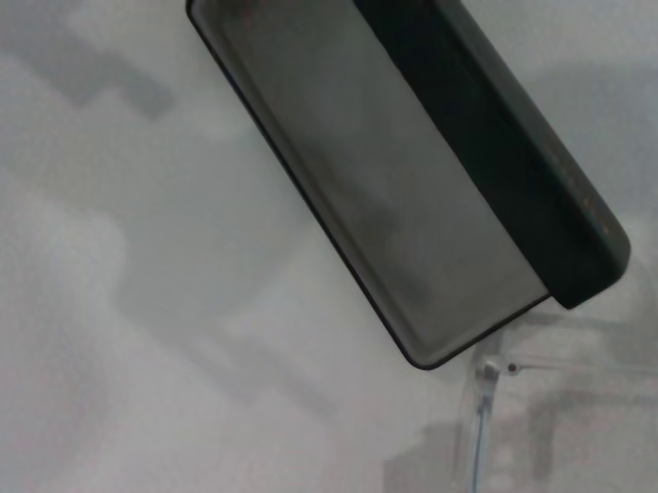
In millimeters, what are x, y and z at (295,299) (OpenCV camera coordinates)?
(-14, 18, 222)

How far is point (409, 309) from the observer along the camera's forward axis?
21.7cm

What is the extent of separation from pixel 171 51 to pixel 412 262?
12.1 centimetres

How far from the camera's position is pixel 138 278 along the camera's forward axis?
0.744 feet

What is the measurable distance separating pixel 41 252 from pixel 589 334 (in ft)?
0.648

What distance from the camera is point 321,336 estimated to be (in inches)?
8.67

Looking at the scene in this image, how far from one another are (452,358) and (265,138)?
0.341 feet

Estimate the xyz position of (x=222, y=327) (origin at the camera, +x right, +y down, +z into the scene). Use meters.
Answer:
(-0.040, 0.028, 0.223)

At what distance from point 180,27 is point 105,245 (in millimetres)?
88

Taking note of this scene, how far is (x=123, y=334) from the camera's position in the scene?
22.4 cm

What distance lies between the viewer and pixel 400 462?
21.3 cm

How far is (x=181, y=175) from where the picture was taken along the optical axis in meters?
0.231

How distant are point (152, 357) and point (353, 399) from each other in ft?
0.238

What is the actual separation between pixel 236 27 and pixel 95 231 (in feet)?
0.298

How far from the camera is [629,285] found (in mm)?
216

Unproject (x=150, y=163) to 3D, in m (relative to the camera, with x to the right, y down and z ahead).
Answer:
(-0.069, -0.031, 0.233)

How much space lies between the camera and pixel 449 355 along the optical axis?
0.699 feet

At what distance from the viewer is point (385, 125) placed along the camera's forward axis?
8.86 inches
